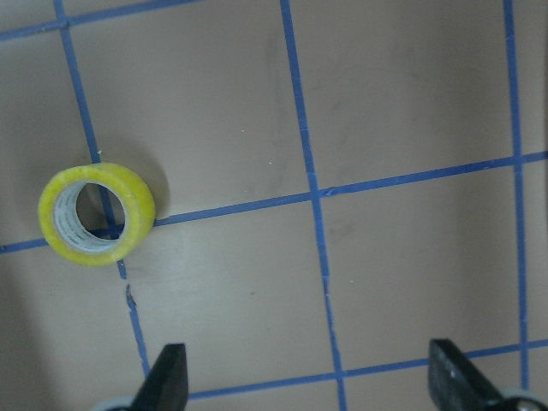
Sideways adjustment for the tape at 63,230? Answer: left 10 inches
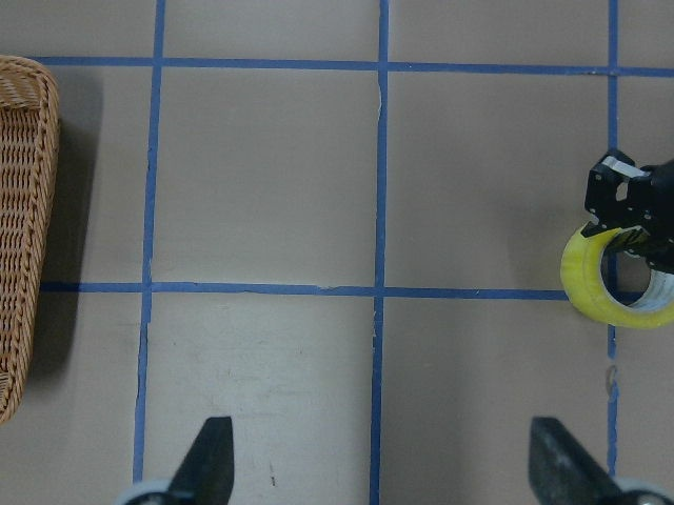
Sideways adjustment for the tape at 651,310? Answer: right 11 inches
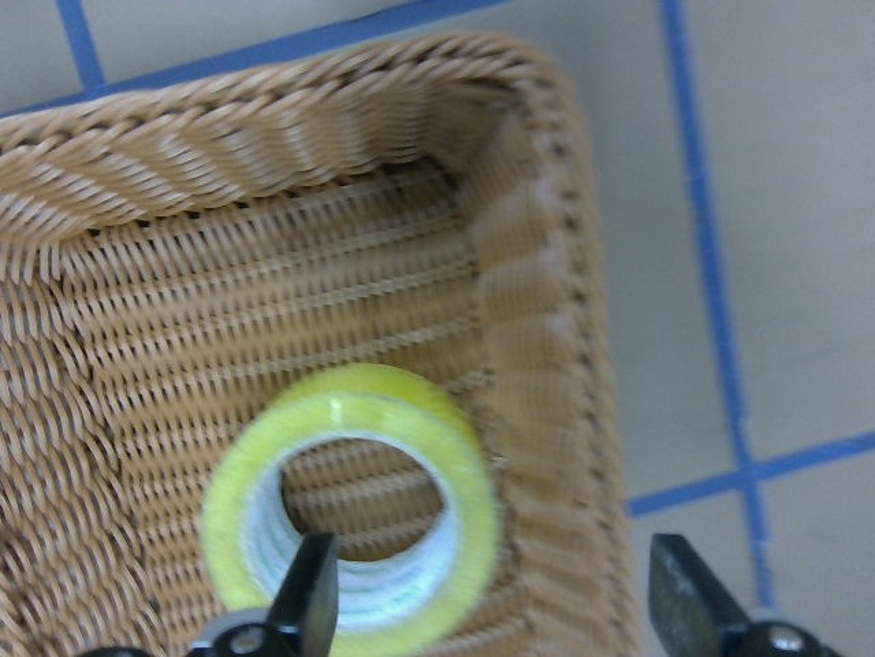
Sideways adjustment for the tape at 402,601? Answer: left 1 inch
